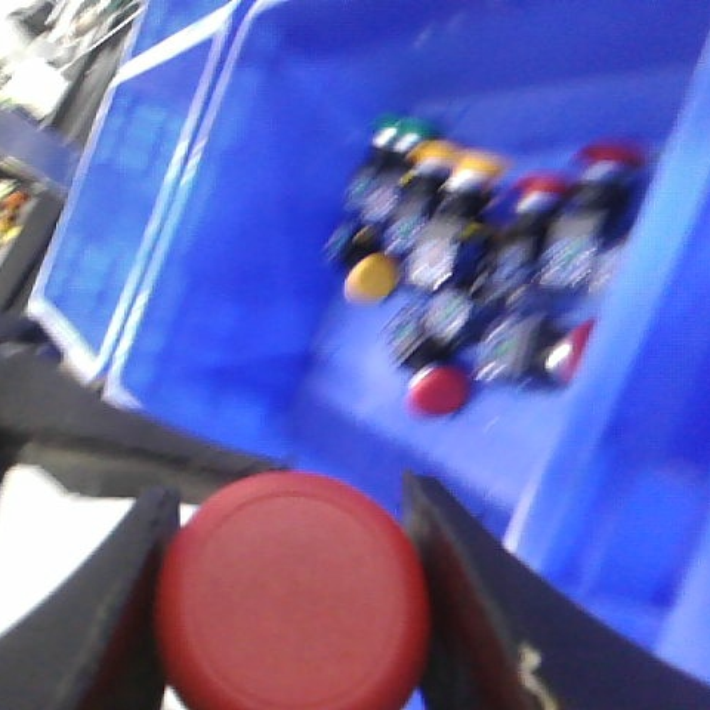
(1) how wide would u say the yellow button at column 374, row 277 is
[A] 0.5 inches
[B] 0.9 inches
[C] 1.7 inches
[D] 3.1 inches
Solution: [C]
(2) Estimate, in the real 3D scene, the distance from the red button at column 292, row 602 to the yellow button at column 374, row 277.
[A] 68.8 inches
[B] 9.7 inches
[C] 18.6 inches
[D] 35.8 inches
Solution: [C]
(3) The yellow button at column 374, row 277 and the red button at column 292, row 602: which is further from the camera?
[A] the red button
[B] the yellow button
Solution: [B]
